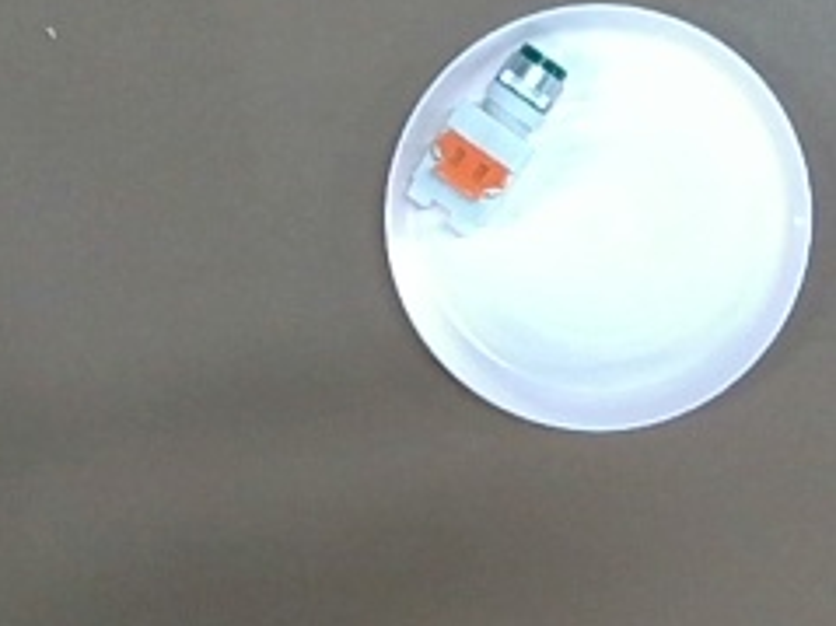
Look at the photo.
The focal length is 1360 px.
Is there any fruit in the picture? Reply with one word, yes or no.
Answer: No
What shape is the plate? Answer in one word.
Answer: Round
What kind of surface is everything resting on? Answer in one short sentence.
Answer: Everything rests on a plain, brownish-grey surface.
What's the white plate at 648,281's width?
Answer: 0.186 metres
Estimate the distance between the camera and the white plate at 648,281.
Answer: 0.604 metres
